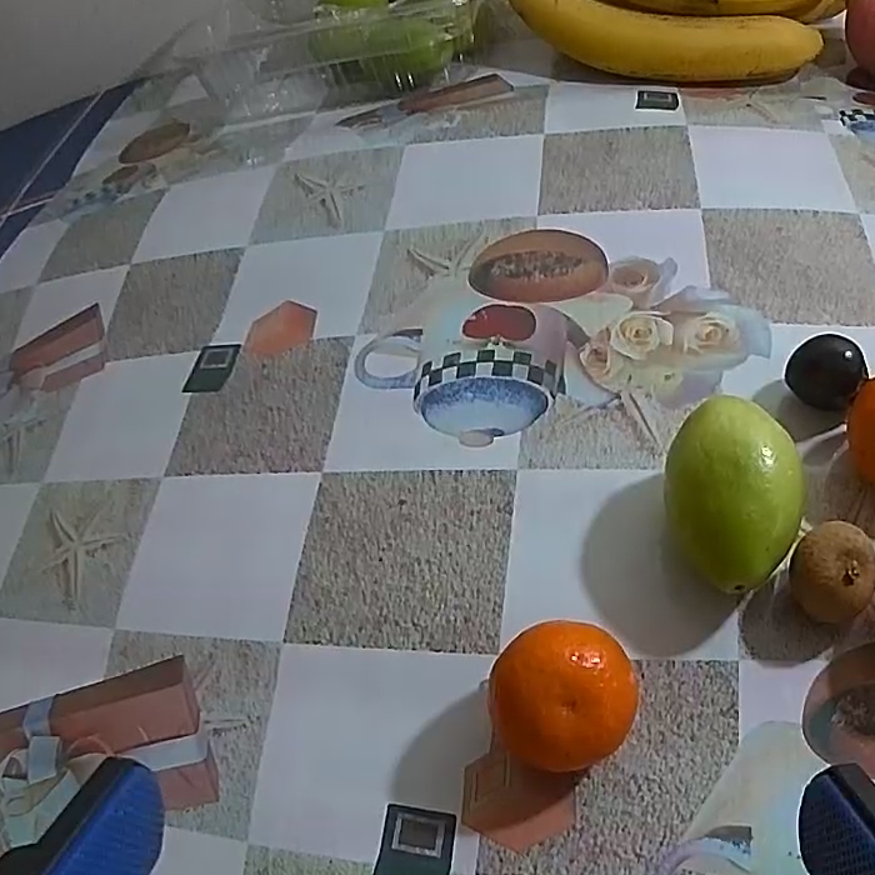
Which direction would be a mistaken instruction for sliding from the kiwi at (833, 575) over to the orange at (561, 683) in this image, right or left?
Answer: Right.
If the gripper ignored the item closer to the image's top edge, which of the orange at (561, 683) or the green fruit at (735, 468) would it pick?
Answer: The orange.
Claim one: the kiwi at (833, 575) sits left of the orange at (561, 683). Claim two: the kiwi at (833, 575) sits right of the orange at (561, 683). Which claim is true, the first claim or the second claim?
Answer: The second claim.
